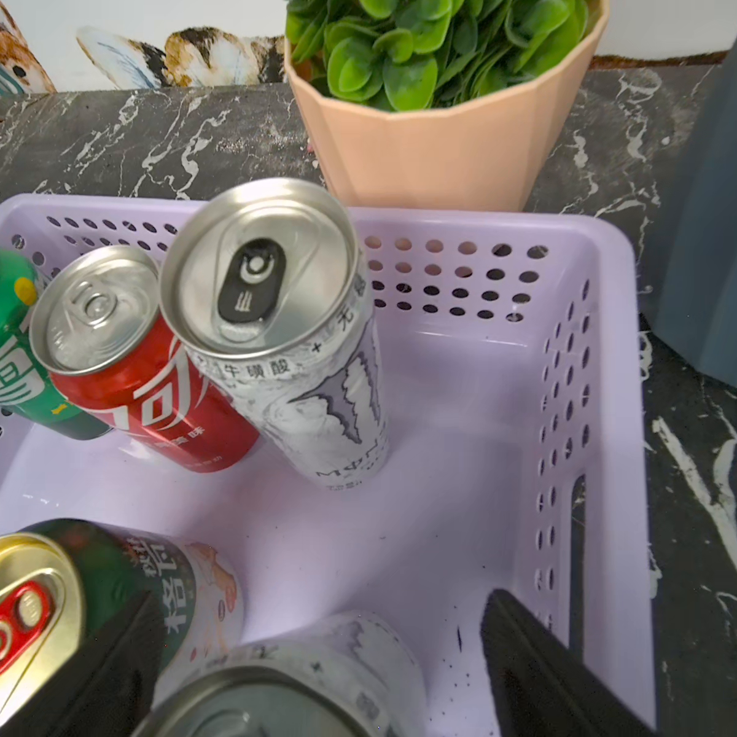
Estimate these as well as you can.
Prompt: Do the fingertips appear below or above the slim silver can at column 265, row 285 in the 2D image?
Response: Below.

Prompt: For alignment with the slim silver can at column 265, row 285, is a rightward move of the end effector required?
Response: no

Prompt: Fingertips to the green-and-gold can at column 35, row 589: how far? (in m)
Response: Approximately 0.09 m.

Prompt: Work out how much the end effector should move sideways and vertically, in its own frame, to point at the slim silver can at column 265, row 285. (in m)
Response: 0.02 m left / 0.06 m up.

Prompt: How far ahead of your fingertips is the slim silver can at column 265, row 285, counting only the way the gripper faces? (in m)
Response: About 0.04 m.

